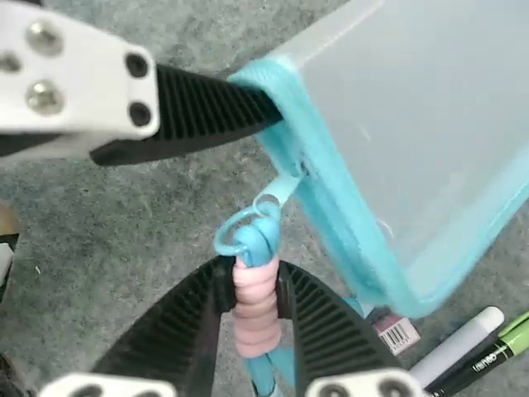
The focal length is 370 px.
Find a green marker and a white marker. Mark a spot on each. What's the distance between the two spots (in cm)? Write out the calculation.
Green marker: at (511, 342), depth: about 23.7 cm
White marker: at (485, 322), depth: about 23.4 cm
Offset across the image: about 2.3 cm
Depth offset = 23.7 - 23.4 = 0.3 cm
Straight-line distance = sqrt(offset across the image^2 + depth offset^2) = sqrt(2.3^2 + 0.3^2) = 2.3 cm
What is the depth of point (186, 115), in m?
0.109
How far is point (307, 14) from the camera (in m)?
0.205
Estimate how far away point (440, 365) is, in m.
0.234
